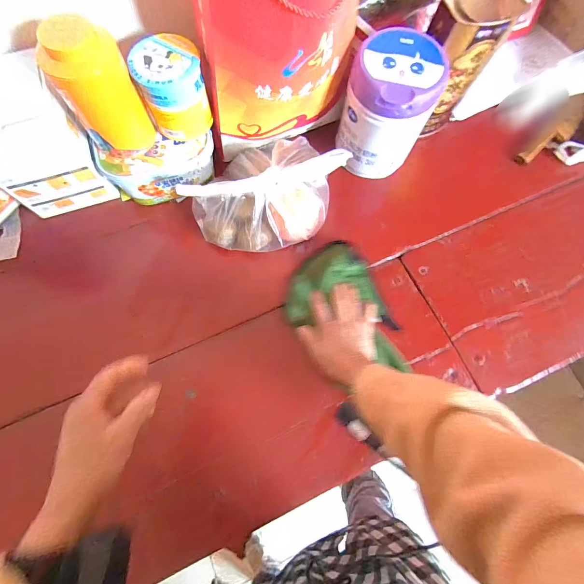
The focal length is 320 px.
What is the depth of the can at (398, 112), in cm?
51.2
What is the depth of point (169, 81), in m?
0.419
